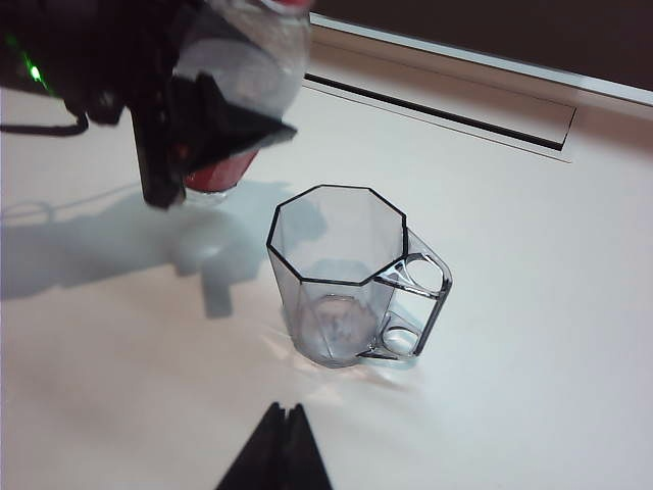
What lateral offset do the fingertips have to make up to be aligned with the mug at (343, 249), in inches? Count right as positive. 0.5
How much farther forward along the approach axis is the mug at (343, 249) than the fingertips, in inches? 8.0
